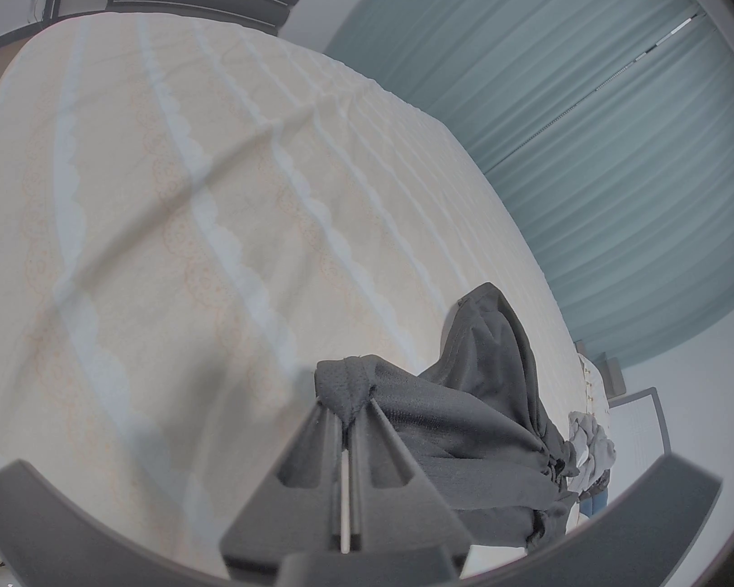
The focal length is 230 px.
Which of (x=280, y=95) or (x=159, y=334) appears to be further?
(x=280, y=95)

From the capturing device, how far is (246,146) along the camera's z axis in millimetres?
136

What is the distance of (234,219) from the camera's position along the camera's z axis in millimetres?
115

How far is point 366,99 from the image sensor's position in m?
0.366

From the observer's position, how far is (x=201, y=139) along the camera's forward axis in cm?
11.3

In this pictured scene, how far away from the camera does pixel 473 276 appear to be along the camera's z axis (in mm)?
305

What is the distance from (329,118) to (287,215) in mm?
183

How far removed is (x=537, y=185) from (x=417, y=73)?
1029 mm

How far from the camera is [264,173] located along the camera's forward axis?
14.0 centimetres

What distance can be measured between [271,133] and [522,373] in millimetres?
338

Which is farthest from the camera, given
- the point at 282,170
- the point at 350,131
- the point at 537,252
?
the point at 537,252

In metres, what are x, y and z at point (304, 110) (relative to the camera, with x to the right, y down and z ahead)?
(-0.064, -0.198, 0.203)

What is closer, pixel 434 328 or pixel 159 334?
pixel 159 334

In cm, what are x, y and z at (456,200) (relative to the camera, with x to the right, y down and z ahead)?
(17.3, -17.4, 41.3)

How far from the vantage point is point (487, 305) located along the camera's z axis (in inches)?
9.79

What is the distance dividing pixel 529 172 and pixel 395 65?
3.715 feet

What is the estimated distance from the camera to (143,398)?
6.2 centimetres

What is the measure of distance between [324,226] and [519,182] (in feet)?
4.854

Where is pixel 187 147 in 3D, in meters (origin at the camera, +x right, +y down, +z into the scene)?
(-0.111, -0.091, 0.104)

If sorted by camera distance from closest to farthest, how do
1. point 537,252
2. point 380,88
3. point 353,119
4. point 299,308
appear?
point 299,308, point 353,119, point 380,88, point 537,252

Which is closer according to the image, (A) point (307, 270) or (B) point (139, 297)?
(B) point (139, 297)

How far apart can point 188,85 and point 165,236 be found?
0.159 meters

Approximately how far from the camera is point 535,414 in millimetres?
218
